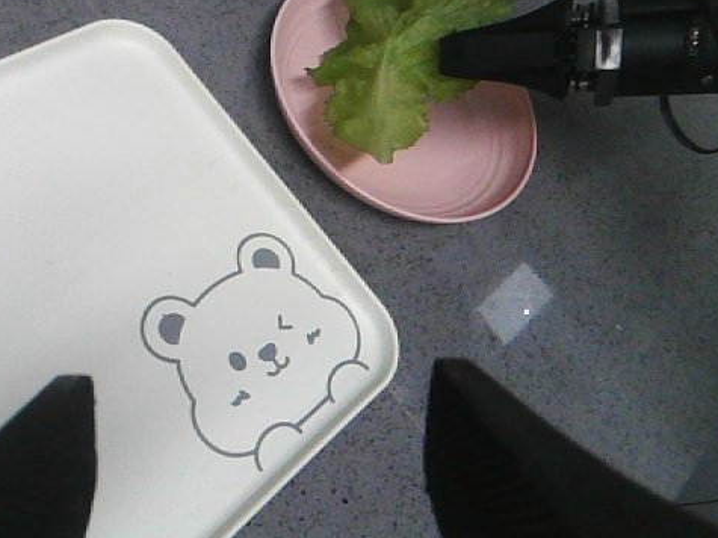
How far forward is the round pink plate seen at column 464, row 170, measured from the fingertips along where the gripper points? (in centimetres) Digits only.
38.3
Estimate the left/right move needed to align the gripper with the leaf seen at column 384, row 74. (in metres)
right 0.083
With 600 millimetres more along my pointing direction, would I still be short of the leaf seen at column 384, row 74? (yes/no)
No.
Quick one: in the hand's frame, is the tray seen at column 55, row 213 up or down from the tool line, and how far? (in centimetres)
down 6.4
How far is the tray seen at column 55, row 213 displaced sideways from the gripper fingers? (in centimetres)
left 10.1
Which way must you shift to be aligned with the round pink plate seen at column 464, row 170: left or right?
right
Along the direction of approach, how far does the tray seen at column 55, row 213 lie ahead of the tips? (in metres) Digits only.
0.266
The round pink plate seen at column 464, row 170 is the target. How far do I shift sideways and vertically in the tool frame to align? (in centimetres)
right 14.6; down 7.8
